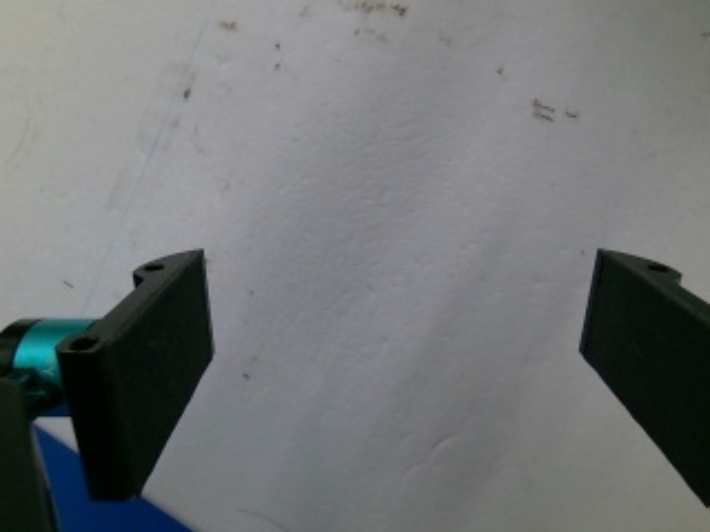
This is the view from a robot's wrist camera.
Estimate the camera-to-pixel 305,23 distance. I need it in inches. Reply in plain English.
About 7.4 inches from the camera.
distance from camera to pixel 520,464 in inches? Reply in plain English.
It's about 6.5 inches away.
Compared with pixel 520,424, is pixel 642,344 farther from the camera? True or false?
False.
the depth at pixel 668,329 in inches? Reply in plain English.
Approximately 3.0 inches.
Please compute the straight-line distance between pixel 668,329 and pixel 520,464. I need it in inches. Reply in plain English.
I get 4.2 inches.
